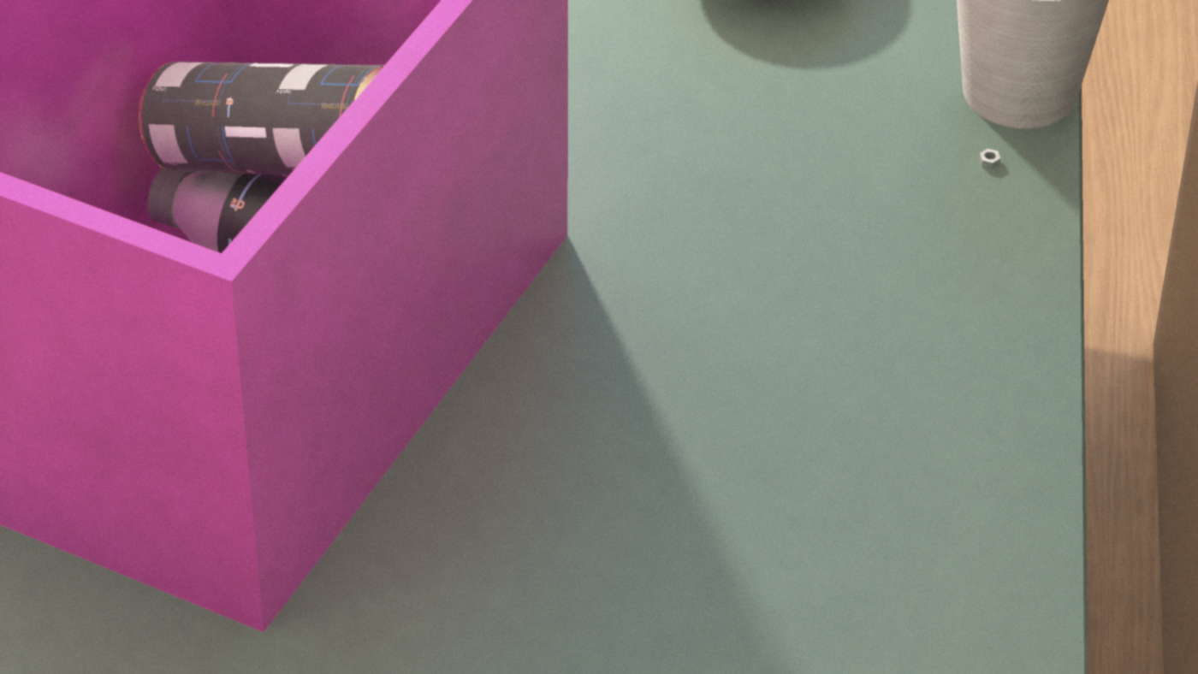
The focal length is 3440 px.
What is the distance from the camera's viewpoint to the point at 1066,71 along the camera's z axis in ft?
5.870

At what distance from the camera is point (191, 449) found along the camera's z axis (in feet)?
4.918

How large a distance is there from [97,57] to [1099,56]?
1447 mm

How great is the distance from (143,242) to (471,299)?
27.0cm

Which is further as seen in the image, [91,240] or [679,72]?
[679,72]

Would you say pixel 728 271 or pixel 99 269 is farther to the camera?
pixel 728 271

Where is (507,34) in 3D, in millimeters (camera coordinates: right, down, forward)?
(-42, -140, 1593)

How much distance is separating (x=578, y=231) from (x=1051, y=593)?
328 millimetres

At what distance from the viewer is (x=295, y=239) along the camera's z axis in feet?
4.769

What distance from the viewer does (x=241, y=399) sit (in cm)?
145.8

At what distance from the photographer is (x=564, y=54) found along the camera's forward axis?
166.7 cm

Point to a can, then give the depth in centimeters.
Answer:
(244, 113), 162.9 centimeters

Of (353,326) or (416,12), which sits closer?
(353,326)

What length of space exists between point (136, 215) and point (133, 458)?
238 millimetres

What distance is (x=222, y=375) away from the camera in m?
1.454

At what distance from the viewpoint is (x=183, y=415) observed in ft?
4.873

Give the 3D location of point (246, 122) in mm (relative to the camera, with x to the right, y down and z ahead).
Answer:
(-167, -101, 1628)

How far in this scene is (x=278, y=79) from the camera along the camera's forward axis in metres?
1.627
